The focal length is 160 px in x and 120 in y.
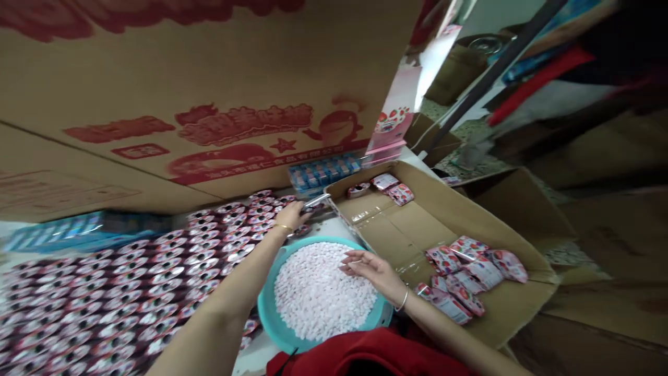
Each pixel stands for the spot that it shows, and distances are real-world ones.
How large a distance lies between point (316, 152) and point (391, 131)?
299 millimetres

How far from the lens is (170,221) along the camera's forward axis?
642 millimetres

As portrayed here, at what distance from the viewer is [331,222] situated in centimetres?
58.6

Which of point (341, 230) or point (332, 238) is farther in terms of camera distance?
point (341, 230)

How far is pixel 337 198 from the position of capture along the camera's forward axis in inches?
24.50

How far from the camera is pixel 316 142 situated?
41.2 cm

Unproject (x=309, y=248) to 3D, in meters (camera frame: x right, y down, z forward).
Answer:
(-0.064, 0.233, 0.472)

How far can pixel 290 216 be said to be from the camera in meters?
0.43

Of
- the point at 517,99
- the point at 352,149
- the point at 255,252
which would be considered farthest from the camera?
the point at 517,99

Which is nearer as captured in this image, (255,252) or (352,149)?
(255,252)

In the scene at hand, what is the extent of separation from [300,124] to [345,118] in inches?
4.00

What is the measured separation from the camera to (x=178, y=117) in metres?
0.26

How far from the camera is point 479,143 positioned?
115.8 centimetres

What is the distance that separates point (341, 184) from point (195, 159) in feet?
1.32

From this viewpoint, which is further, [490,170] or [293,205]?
[490,170]

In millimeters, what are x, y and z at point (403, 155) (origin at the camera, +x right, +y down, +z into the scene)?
(315, -189, 715)

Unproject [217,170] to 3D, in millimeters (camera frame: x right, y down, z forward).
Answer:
(-303, -61, 433)

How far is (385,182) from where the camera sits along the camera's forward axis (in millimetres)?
586

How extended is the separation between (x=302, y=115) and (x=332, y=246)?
440mm

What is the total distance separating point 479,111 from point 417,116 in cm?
74.9

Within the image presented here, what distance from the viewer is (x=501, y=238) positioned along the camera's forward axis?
1.460 feet

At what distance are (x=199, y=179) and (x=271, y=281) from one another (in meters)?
0.41

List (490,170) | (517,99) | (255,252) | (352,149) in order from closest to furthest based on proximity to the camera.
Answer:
1. (255,252)
2. (352,149)
3. (517,99)
4. (490,170)
